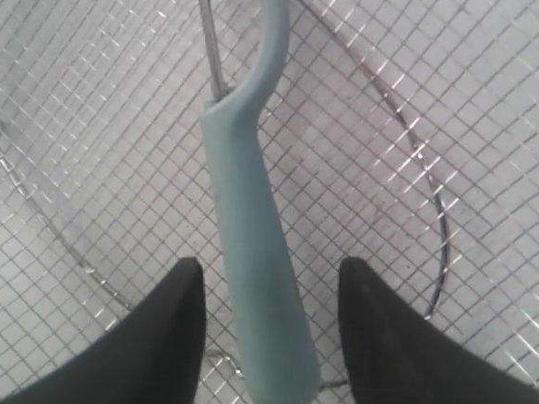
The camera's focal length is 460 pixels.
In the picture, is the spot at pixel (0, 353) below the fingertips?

yes

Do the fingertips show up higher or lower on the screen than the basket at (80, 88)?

lower

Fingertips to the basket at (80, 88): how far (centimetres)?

11.7cm

